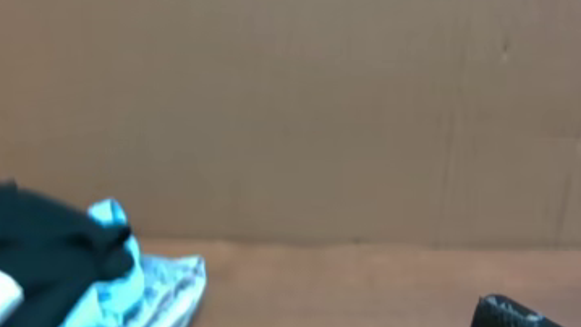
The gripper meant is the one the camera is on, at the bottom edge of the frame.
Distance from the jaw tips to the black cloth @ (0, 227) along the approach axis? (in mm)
approx. 294 millimeters
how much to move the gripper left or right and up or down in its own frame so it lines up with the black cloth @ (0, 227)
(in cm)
left: 19.2 centimeters, down: 20.1 centimeters
